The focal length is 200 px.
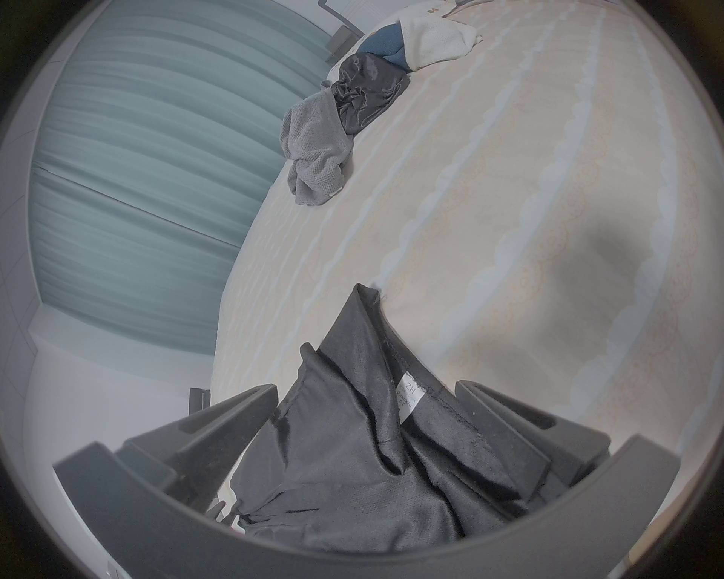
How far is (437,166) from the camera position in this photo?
0.15 meters

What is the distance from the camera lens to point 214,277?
1.46 metres

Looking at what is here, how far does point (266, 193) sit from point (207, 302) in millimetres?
1188

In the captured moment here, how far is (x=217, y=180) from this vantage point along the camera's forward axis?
3.414ft

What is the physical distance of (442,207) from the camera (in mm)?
138

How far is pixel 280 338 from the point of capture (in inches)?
11.05

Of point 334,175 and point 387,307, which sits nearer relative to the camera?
point 387,307

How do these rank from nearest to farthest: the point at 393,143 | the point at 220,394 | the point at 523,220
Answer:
the point at 523,220 → the point at 393,143 → the point at 220,394

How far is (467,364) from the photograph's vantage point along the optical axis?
9.9cm

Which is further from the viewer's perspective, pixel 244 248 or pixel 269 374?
pixel 244 248

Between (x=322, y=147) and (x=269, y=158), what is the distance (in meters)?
1.22

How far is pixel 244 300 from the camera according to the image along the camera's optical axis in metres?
0.55

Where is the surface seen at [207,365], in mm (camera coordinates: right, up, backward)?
(-1922, -939, -1947)

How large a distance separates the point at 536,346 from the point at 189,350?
2.90 m

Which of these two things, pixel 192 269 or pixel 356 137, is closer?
pixel 356 137

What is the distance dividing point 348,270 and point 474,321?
0.435 ft

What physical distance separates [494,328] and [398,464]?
99 millimetres

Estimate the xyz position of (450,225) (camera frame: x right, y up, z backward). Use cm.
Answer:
(6.4, 4.6, -13.0)

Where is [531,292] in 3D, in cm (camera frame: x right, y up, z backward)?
(9.0, -0.1, -8.3)

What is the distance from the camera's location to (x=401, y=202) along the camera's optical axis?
173 millimetres

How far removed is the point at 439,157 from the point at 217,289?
1.98 metres

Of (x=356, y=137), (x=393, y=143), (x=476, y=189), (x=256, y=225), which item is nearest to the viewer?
(x=476, y=189)

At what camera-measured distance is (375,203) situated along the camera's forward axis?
0.660 ft
